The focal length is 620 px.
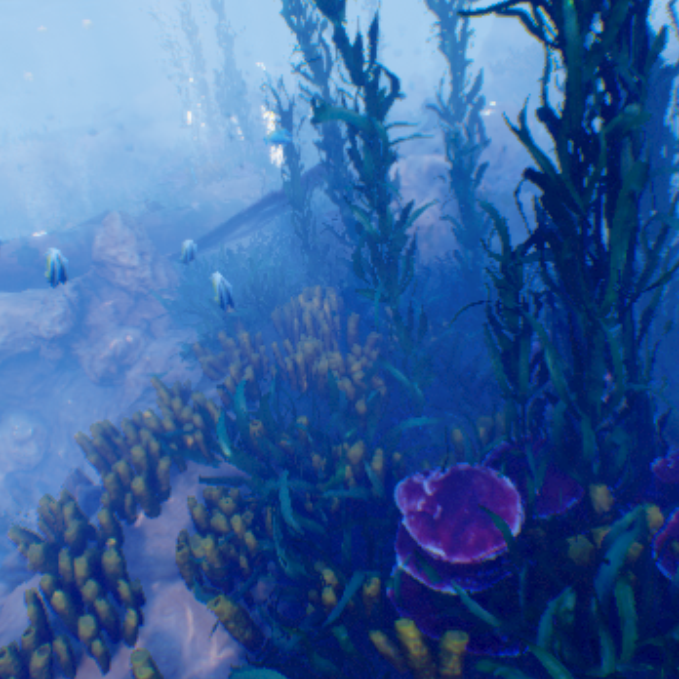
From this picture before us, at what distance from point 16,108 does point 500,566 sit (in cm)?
5609

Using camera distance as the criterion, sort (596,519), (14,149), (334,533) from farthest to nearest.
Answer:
(14,149) > (334,533) > (596,519)

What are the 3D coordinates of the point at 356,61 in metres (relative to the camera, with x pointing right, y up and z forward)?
(0.14, 2.70, 5.80)

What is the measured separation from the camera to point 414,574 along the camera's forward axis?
4.86 meters

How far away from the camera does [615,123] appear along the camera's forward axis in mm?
4075

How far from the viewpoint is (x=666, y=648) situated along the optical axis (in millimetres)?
3627

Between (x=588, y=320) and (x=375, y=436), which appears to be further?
(x=375, y=436)

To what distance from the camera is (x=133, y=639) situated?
18.9 feet

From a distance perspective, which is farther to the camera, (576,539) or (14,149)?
(14,149)

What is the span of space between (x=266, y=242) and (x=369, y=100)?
32.6ft

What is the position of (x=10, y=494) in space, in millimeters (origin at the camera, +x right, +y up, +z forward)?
(-7734, -3552, 14440)

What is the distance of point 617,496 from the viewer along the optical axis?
5.04 meters

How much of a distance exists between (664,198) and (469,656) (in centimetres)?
500

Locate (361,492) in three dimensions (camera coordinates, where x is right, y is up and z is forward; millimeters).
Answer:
(174, -1386, 6046)

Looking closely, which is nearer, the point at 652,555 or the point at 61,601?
the point at 652,555

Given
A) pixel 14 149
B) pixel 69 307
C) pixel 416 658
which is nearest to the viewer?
pixel 416 658

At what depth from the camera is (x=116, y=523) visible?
6529mm

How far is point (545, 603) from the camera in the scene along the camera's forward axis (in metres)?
4.37

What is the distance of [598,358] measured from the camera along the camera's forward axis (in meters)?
4.72

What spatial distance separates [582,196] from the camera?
4.10 m

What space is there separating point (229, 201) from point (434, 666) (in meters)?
15.7

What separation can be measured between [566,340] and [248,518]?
11.3 ft

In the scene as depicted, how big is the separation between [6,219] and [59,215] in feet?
7.95
